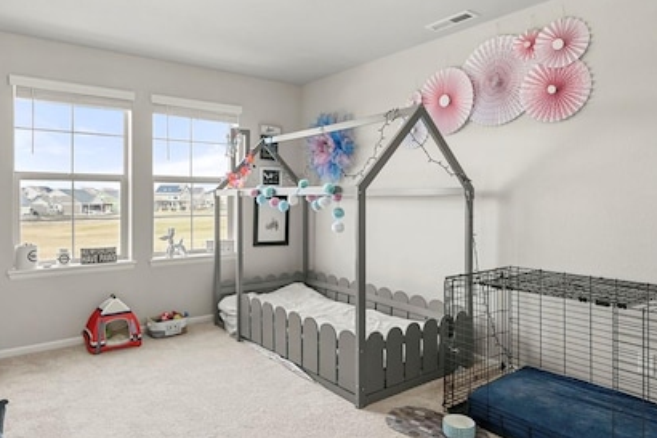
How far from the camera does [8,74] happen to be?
128 inches

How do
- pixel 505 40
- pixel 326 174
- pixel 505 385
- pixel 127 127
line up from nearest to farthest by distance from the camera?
1. pixel 505 385
2. pixel 505 40
3. pixel 127 127
4. pixel 326 174

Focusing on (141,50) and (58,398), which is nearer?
(58,398)

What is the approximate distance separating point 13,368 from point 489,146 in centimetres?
359

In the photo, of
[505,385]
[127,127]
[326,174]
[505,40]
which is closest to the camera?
[505,385]

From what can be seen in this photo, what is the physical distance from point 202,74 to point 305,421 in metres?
3.06

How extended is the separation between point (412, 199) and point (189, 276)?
2056 millimetres

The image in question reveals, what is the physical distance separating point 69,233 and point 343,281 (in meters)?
2.34

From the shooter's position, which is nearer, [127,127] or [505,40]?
[505,40]

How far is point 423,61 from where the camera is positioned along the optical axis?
148 inches

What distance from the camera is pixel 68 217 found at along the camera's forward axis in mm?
3644

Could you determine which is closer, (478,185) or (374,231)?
(478,185)

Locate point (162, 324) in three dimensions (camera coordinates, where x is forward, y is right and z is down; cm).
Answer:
(382, -135, 85)

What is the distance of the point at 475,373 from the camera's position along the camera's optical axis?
324 centimetres

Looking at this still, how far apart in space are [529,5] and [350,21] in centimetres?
113

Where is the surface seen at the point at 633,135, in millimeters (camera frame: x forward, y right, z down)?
(2703, 1641, -458)

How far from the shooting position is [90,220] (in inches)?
147

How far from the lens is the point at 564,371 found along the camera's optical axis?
3024mm

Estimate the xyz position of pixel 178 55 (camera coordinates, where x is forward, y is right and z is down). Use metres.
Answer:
(3.84, -1.26, -1.37)

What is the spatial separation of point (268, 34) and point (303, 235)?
2.14 meters

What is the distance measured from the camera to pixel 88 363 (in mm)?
3287

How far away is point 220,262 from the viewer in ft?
14.3

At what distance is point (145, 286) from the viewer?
397 cm
